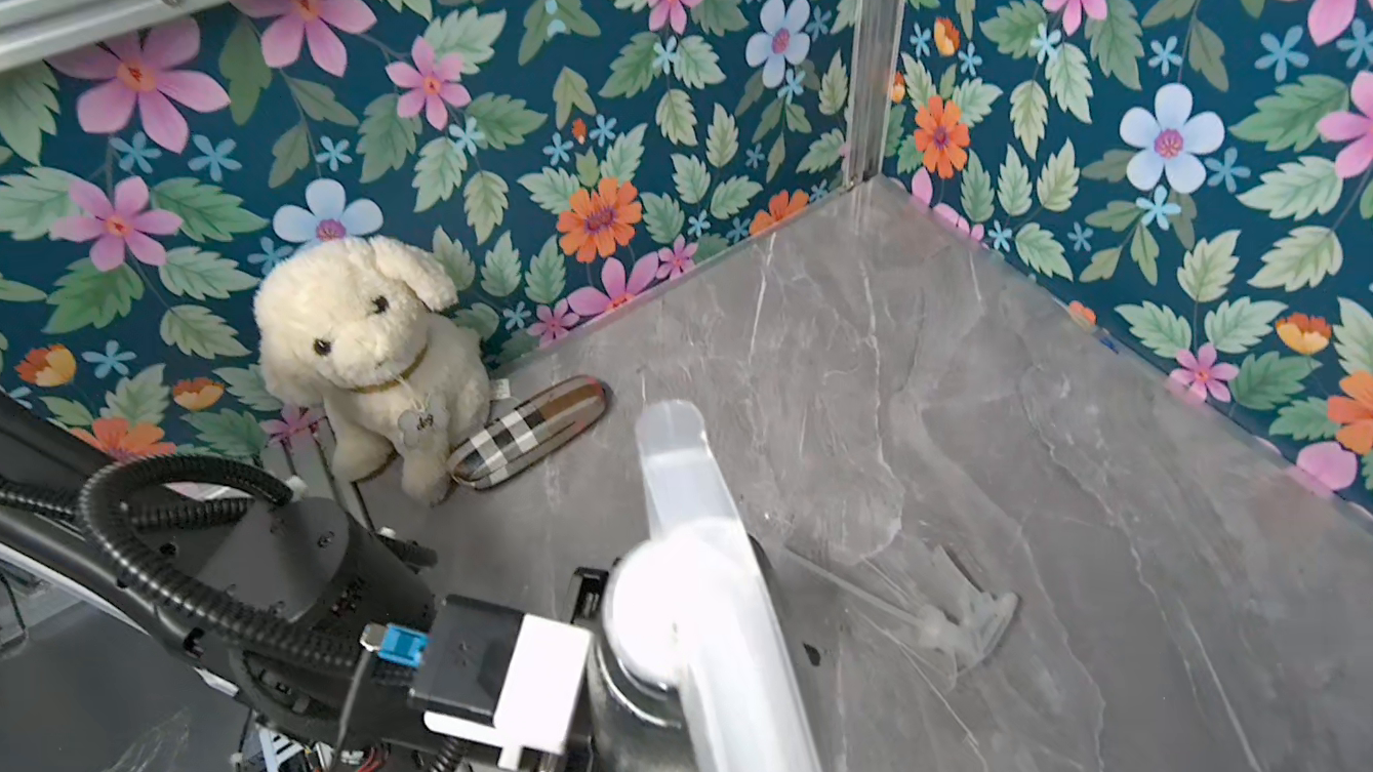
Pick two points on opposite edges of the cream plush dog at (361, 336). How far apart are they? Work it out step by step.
Physical size ≈ 20.1 cm
Edges: (297, 255), (450, 449)
Apparent size = √((450 − 297)² + (449 − 255)²) = 247 px
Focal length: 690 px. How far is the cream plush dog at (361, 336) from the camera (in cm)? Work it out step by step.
Depth = focal length × physical size / apparent size = 690 × 20.1 / 247 = 56.1 cm
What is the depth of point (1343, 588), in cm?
55.3
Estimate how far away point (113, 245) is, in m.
0.530
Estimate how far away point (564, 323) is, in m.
0.834
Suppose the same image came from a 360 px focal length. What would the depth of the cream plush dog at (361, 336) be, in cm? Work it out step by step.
Depth = focal length × physical size / apparent size = 360 × 20.1 / 247 = 29.3 cm
